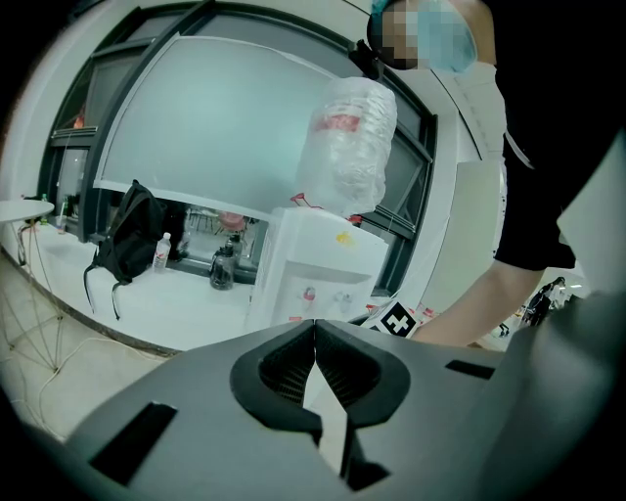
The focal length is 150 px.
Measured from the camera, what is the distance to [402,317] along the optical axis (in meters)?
0.214

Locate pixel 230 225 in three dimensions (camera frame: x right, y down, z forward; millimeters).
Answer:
(-557, -155, 896)

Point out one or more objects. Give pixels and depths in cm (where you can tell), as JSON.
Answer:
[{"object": "big water bottle", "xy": [347, 147]}, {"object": "dispenser", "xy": [313, 264], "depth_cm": 31.7}]

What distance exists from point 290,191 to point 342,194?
2.169 feet

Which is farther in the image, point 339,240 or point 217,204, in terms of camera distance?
point 217,204

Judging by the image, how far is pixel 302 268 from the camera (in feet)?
1.059

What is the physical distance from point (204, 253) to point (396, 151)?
6.243 ft

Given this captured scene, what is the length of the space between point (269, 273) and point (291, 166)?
84.3 cm

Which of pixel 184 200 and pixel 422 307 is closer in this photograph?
pixel 184 200

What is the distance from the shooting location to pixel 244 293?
0.754 m

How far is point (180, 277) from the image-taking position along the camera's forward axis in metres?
0.652

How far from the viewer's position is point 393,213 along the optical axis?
3.957 ft

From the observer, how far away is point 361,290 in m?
0.420

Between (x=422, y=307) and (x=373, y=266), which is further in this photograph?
(x=422, y=307)

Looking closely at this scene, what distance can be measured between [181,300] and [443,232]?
1982 millimetres

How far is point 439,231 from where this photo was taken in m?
1.175

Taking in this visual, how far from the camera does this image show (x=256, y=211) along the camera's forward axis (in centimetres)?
86.7

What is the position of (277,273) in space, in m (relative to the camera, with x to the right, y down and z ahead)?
(-0.075, 0.050, 0.292)
